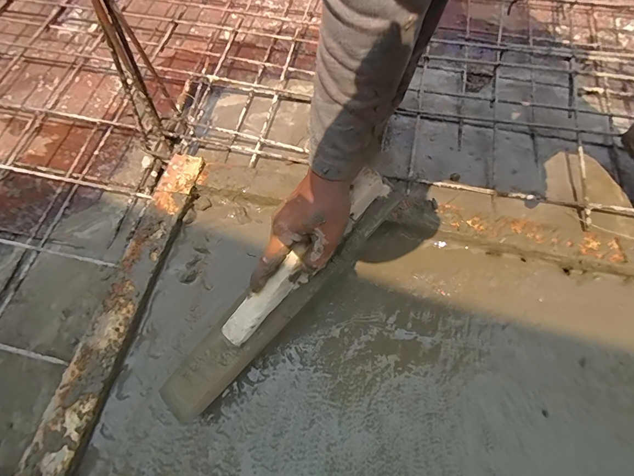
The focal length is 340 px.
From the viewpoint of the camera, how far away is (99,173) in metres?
0.721

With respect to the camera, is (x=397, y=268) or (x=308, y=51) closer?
(x=397, y=268)

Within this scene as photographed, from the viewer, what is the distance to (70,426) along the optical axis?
42.5cm

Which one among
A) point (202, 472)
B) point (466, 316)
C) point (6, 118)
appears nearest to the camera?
point (202, 472)

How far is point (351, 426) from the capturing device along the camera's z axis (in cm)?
43.1

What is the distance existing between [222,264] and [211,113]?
0.411 m

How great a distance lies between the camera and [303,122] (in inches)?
28.29

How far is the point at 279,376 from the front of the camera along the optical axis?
46.0cm

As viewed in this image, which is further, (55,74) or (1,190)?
(55,74)

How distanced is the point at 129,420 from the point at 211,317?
0.162 m

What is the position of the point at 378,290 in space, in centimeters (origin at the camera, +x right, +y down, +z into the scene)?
(9.2, 7.8, 50.5)

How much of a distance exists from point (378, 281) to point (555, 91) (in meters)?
0.641

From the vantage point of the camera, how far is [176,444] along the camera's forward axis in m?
0.433

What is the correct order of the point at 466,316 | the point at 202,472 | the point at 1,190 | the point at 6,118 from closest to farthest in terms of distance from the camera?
the point at 202,472
the point at 466,316
the point at 1,190
the point at 6,118

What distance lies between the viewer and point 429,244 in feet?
1.760

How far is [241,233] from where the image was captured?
55.8cm

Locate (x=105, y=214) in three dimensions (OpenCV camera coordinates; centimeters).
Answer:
(-42.6, -4.8, 68.5)

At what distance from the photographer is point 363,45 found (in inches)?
10.39

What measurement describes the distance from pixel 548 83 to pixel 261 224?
74.0cm

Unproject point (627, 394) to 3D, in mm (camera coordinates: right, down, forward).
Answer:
(419, 211, 459)

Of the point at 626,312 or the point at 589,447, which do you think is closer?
the point at 589,447

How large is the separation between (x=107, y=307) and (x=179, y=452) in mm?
221

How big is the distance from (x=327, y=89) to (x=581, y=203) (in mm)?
549
